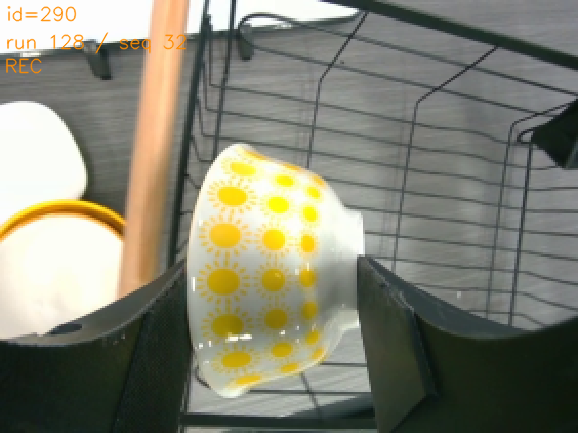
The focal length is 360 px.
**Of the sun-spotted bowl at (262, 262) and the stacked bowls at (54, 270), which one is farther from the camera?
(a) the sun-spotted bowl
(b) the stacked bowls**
(b) the stacked bowls

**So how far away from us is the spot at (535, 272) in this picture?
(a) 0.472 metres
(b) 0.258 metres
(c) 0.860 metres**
(a) 0.472 metres

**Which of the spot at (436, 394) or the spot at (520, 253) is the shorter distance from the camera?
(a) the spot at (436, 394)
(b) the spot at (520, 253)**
(a) the spot at (436, 394)

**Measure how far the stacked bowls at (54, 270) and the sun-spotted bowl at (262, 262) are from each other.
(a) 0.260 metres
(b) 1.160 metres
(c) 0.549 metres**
(a) 0.260 metres

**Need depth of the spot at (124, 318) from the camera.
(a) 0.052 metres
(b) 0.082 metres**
(b) 0.082 metres

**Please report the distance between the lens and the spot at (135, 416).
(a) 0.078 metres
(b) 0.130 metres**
(a) 0.078 metres

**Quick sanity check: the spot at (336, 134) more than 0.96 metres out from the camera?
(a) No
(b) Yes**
(a) No

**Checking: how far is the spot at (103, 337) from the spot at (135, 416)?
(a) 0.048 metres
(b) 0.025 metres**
(b) 0.025 metres

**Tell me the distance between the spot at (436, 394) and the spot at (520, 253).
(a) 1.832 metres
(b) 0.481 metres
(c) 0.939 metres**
(b) 0.481 metres

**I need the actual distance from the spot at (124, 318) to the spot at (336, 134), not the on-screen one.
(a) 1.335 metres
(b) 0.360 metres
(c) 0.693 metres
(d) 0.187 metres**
(b) 0.360 metres

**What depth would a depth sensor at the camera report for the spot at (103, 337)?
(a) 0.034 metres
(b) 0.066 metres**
(b) 0.066 metres

